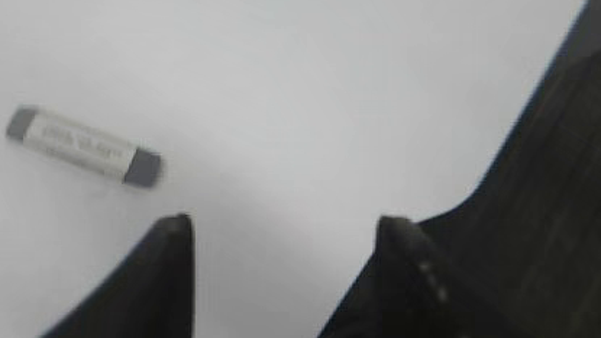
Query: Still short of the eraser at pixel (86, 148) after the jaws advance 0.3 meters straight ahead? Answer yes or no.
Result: No
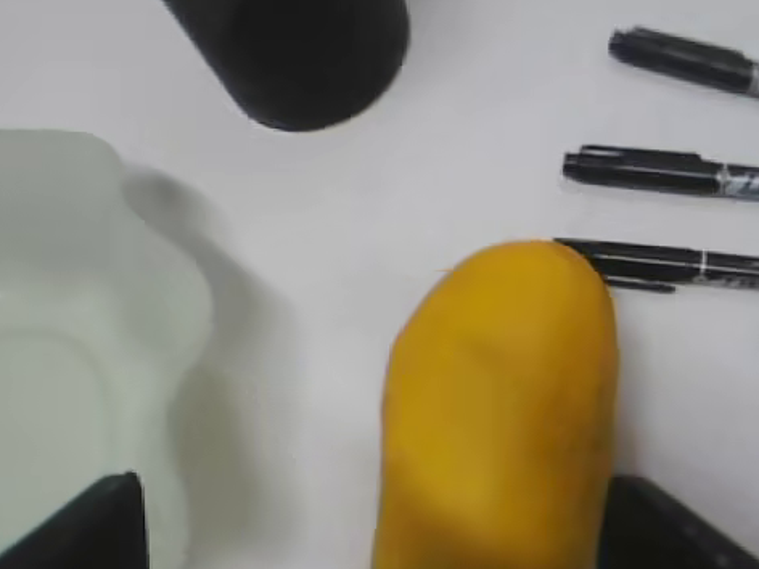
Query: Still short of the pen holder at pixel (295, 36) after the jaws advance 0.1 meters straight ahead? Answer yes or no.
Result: Yes
